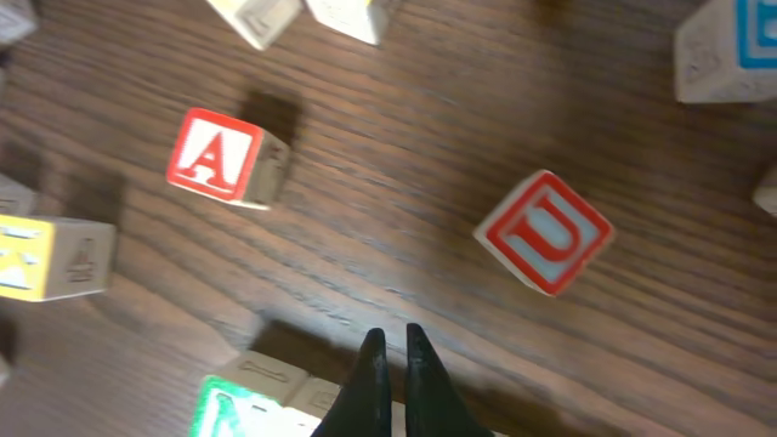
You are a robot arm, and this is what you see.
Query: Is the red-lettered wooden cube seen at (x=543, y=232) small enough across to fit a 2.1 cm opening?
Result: nope
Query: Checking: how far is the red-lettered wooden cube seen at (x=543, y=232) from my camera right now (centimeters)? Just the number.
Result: 12.5
